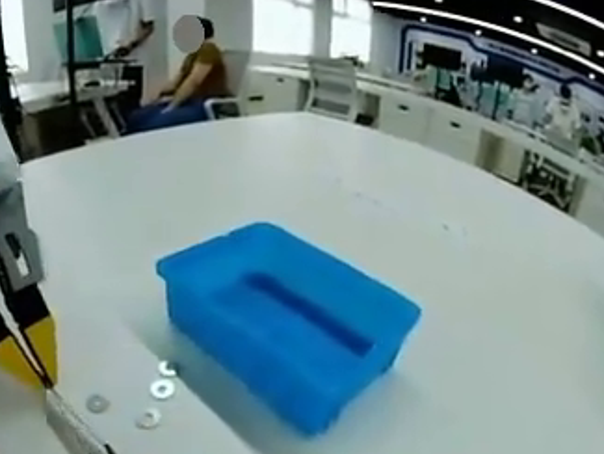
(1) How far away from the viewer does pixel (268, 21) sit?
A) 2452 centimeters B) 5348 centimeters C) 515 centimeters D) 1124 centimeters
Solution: C
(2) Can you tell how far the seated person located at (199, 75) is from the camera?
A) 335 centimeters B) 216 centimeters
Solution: B
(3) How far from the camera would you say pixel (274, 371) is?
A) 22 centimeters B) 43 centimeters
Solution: A
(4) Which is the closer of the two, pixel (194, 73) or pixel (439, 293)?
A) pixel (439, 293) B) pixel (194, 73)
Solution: A
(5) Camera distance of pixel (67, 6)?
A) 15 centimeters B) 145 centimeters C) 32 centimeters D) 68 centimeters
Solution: B
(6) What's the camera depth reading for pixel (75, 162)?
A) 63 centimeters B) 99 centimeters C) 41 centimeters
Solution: A
